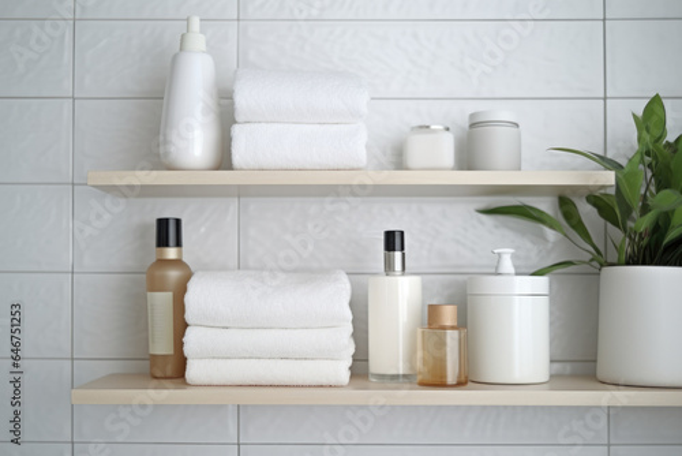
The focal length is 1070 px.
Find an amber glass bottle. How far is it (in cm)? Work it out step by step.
Location: (167, 302)
Opposite edges: (165, 377), (169, 219)
Size in the image = √((169 − 165)² + (377 − 219)²) = 158 px
Actual size ≈ 18.8 cm
Depth = focal length × actual size ÷ size in the image = 1070 × 18.8 ÷ 158 = 127.3 cm
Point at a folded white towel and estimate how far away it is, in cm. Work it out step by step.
Location: (268, 299)
Opposite edges: (184, 299), (349, 299)
Size in the image = 349 − 184 = 165 px
Actual size ≈ 19.1 cm
Depth = focal length × actual size ÷ size in the image = 1070 × 19.1 ÷ 165 = 123.9 cm
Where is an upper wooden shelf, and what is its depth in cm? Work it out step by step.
Location: (345, 183)
Opposite edges: (87, 183), (611, 183)
Size in the image = 611 − 87 = 524 px
Actual size ≈ 60.9 cm
Depth = focal length × actual size ÷ size in the image = 1070 × 60.9 ÷ 524 = 124.4 cm
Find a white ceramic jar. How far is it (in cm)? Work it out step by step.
Location: (509, 328)
Opposite edges: (505, 250), (510, 382)
Size in the image = √((510 − 505)² + (382 − 250)²) = 132 px
Actual size ≈ 15.5 cm
Depth = focal length × actual size ÷ size in the image = 1070 × 15.5 ÷ 132 = 125.6 cm
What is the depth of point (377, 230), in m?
1.36
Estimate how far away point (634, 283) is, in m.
1.23
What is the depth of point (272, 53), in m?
1.37
